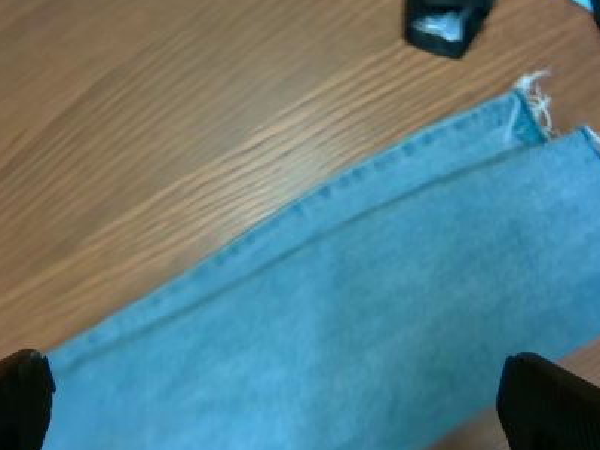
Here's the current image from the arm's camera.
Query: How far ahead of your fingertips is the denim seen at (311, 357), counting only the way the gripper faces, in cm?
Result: Along the gripper's pointing direction, the denim seen at (311, 357) lies ahead of the fingertips by 21.2 cm.
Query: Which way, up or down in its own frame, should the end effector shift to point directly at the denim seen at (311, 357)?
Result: In the gripper's frame, the vertical direction toward the denim seen at (311, 357) is down.
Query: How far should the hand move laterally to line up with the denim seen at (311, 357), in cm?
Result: Relative to the jaws, the side-to-side position of the denim seen at (311, 357) is 2.6 cm to the right.
